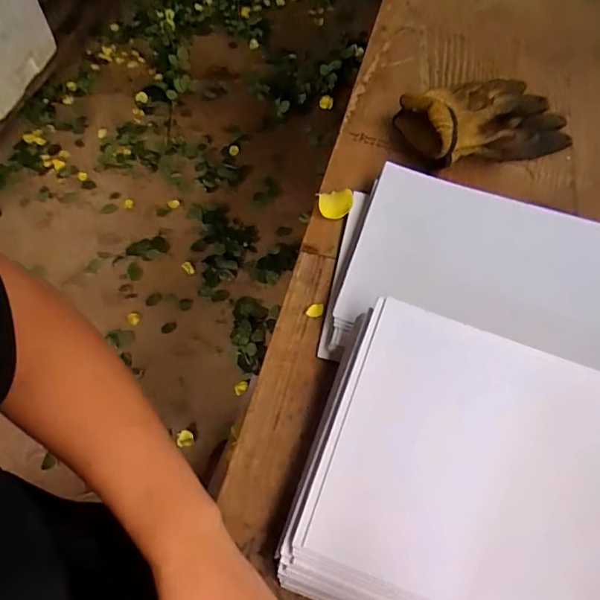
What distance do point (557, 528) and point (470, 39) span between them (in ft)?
2.100

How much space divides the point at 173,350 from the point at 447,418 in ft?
3.541

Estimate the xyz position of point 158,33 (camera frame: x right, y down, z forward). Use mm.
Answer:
(-728, -1378, 2492)

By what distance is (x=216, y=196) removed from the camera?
5.745 ft

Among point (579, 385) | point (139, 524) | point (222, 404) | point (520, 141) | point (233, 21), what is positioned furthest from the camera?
point (233, 21)

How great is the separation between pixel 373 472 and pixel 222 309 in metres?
1.071

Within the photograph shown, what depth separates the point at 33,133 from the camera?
80.99 inches

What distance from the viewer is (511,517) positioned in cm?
43.6

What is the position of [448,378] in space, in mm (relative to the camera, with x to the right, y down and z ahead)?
(134, 71, 435)

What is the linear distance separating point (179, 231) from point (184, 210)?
0.085m

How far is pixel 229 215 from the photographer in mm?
1605

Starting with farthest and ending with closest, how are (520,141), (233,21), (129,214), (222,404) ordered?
(233,21) > (129,214) > (222,404) > (520,141)

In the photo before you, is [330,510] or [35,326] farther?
[330,510]

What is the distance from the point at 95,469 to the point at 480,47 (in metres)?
0.725

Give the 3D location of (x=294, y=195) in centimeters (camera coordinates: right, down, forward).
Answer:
(-2.0, -37.1, 171.3)

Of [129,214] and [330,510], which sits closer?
[330,510]

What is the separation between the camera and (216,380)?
1377 millimetres

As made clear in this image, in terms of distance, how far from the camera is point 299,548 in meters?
0.343

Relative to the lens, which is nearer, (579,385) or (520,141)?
(579,385)

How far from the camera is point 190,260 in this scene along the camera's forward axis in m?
1.555

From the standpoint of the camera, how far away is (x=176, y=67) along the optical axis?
6.784 feet

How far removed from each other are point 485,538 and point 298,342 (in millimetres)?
245

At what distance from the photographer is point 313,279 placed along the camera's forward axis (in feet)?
1.636
